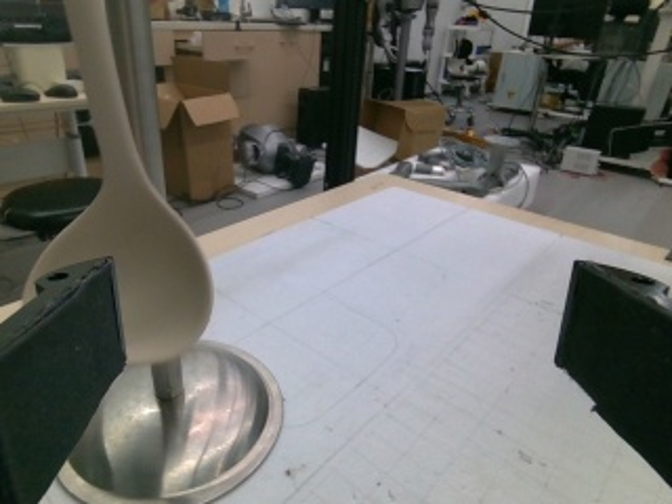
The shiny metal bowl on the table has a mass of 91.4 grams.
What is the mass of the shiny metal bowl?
The mass of the metal bowl is 91.4 grams.
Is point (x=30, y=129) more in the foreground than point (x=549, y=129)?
yep
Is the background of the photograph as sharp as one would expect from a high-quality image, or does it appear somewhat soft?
Somewhat soft
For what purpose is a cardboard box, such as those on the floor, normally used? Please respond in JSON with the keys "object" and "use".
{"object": "cardboard box", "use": "storing or transporting items"}
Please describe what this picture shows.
A pale utensil stands above a shiny metal bowl on a white-covered table, between two black gripper fingers, with a cluttered workspace in the background.
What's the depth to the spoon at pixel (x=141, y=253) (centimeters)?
19.4 cm
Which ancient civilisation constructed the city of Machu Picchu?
The Inca civilisation
